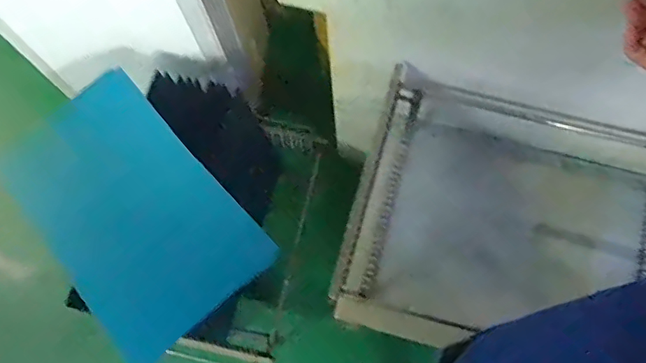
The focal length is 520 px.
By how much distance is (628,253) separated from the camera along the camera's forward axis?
98.3 centimetres

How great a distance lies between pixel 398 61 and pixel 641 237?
58.6cm

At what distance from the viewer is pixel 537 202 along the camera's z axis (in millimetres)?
1046

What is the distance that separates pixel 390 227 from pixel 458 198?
0.16 metres

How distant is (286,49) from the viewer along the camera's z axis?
1.97m

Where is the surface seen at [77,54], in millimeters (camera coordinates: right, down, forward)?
(-646, -335, 1387)

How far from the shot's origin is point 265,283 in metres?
1.45

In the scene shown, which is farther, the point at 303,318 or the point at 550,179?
the point at 303,318

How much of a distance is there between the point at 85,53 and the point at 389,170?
0.88 meters

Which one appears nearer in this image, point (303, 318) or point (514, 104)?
point (514, 104)

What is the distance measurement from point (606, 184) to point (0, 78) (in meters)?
2.35

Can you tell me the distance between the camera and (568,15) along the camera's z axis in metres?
0.69

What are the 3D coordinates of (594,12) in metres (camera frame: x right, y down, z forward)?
(0.350, -0.218, 0.660)

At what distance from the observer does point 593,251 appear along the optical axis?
3.275 ft

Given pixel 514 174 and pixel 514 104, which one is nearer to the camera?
pixel 514 104

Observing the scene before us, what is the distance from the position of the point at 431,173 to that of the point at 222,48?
24.38 inches

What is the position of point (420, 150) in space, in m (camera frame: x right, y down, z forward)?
(0.207, -0.065, 1.086)

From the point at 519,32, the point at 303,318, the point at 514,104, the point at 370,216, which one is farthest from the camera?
the point at 303,318

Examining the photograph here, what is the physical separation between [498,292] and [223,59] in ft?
2.88

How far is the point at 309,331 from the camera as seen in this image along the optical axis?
142.3 cm

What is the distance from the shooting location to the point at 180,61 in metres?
1.40

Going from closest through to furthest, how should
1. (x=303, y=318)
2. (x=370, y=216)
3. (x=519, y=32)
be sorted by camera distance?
(x=519, y=32), (x=370, y=216), (x=303, y=318)

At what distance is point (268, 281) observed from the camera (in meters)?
1.45
